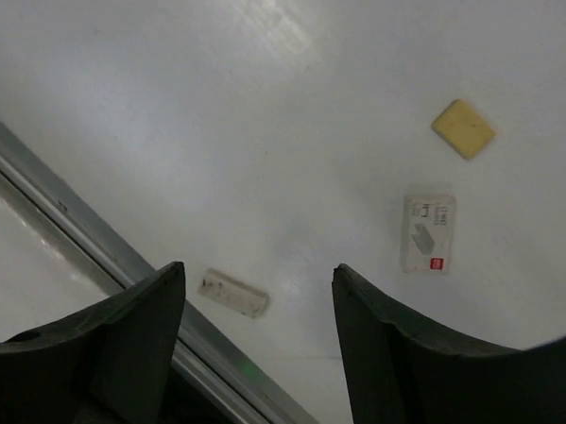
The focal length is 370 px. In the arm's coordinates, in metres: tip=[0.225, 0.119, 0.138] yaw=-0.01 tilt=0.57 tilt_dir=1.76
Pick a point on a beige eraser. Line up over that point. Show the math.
Beige eraser: at (464, 129)
Where the gripper would land: (287, 196)
Gap right in the image ≈ 0.112 m
Gap up in the image ≈ 0.050 m
Image right, in the arm's axes = (cos(yaw), sin(yaw)) = (cos(-0.01), sin(-0.01)) = (1.000, -0.010)
Image up, in the arm's axes = (-sin(yaw), cos(yaw)) = (0.010, 1.000)
Move = gap right × image right + gap up × image up = 0.112 × (1.000, -0.010) + 0.050 × (0.010, 1.000) = (0.113, 0.049) m
Goal = tip + move = (0.225, 0.119) + (0.113, 0.049) = (0.338, 0.168) m
Length of the move = √(0.113² + 0.049²) = 0.123 m
Lined up to begin with (within 0.02 m)? 0.123 ≥ 0.02, so no
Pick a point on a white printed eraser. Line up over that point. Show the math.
White printed eraser: at (428, 224)
Where the gripper would land: (287, 196)
Gap right in the image ≈ 0.097 m
Gap up in the image ≈ -0.012 m
Image right, in the arm's axes = (cos(yaw), sin(yaw)) = (cos(-0.01), sin(-0.01)) = (1.000, -0.010)
Image up, in the arm's axes = (-sin(yaw), cos(yaw)) = (0.010, 1.000)
Move = gap right × image right + gap up × image up = 0.097 × (1.000, -0.010) + (-0.012) × (0.010, 1.000) = (0.097, -0.013) m
Goal = tip + move = (0.225, 0.119) + (0.097, -0.013) = (0.322, 0.106) m
Length of the move = √(0.097² + (-0.013)²) = 0.098 m
Lined up to begin with (within 0.02 m)? 0.098 ≥ 0.02, so no
